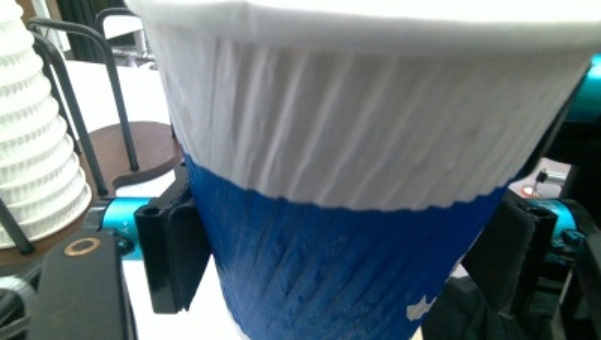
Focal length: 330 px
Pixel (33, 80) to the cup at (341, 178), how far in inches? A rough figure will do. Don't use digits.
Nine inches
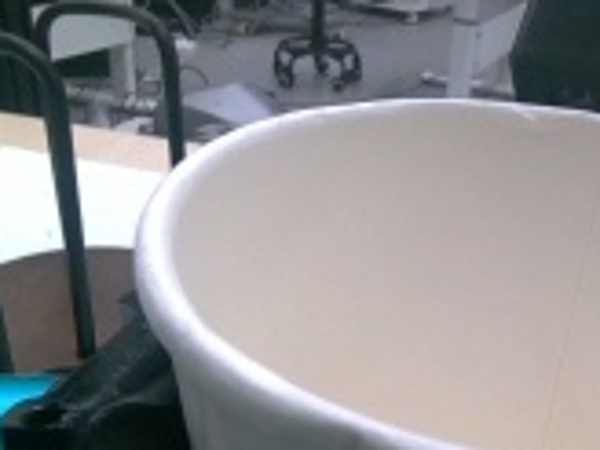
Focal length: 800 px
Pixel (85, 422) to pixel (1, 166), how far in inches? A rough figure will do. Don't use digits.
Twenty inches
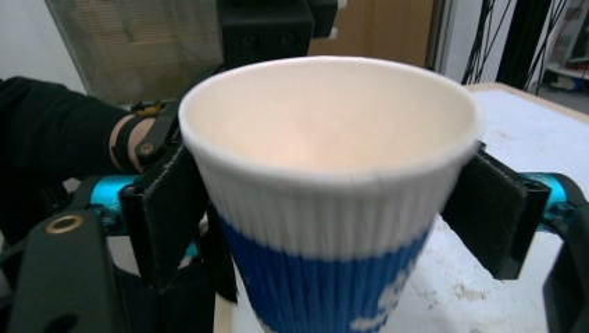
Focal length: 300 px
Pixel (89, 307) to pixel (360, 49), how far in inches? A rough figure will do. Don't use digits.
Seventy-six inches
